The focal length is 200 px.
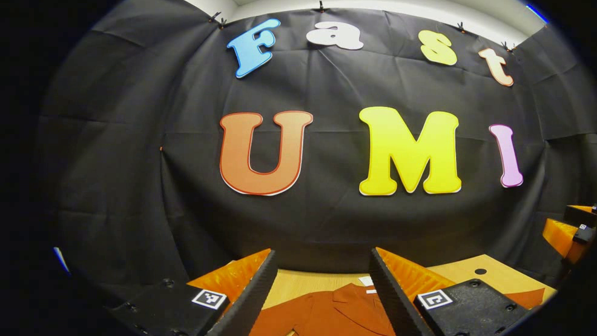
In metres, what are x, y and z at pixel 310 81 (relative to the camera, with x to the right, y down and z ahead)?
(0.036, -0.368, 0.662)

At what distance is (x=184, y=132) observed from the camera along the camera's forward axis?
697mm

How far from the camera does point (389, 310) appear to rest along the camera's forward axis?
0.073 meters

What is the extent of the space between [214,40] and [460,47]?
132.5 cm

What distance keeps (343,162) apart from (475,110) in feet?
2.100

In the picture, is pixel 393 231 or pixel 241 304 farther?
pixel 393 231

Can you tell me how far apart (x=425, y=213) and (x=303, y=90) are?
0.651 metres

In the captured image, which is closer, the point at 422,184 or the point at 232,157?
the point at 422,184

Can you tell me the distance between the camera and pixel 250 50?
2.396 feet

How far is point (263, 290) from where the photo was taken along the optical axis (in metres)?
0.105

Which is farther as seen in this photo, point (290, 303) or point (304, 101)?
point (304, 101)

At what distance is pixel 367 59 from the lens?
2.074 feet

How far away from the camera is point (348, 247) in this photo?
23.36 inches

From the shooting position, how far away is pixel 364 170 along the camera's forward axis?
590 mm

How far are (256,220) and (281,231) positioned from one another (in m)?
0.095

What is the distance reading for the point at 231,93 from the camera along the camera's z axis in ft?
2.345

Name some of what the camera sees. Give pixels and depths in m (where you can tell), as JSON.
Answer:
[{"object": "rust-orange buttoned garment", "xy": [332, 332]}, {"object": "wooden table", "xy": [305, 282], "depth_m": 0.559}]

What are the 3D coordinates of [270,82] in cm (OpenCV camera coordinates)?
(-12.2, -38.1, 69.3)
